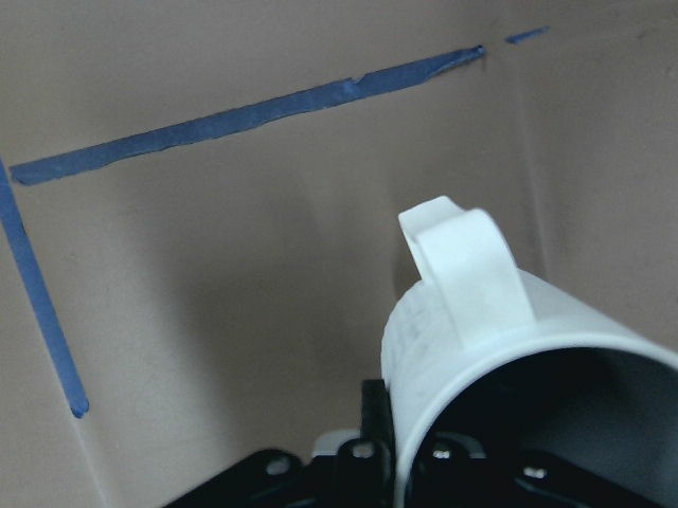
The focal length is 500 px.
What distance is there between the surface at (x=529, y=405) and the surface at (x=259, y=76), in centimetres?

approximately 17.9 cm

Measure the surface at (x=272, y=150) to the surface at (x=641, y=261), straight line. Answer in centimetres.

approximately 18.3 cm

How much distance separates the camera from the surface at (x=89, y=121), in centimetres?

approximately 22.2 cm

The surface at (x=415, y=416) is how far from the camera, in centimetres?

approximately 12.1 cm

